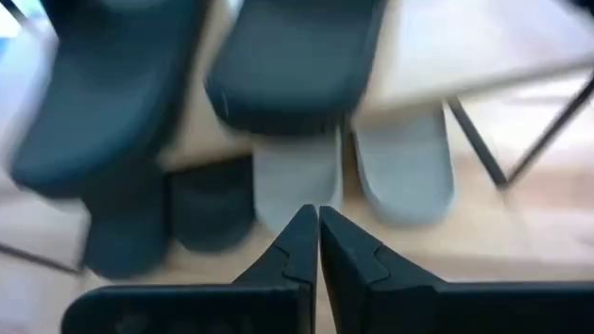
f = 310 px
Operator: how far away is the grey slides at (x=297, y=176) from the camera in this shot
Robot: 29.2 centimetres
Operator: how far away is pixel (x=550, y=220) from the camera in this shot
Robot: 25.9 centimetres
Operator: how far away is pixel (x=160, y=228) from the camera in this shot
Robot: 28.1 centimetres
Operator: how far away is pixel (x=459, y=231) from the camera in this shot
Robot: 26.4 centimetres
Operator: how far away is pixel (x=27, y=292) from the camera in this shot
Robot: 28.6 centimetres
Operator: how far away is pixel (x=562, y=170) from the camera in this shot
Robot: 27.9 centimetres
